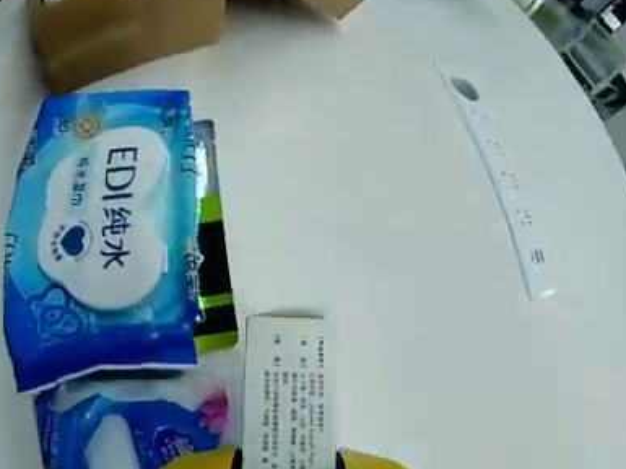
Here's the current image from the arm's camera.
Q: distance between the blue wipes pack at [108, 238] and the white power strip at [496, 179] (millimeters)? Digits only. 341
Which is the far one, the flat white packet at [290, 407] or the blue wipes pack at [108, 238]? blue wipes pack
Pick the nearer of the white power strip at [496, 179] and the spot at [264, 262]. spot at [264, 262]
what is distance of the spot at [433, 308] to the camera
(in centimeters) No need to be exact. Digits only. 24
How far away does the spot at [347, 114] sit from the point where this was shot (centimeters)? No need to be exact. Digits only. 28
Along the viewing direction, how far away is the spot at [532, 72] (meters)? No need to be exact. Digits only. 0.51
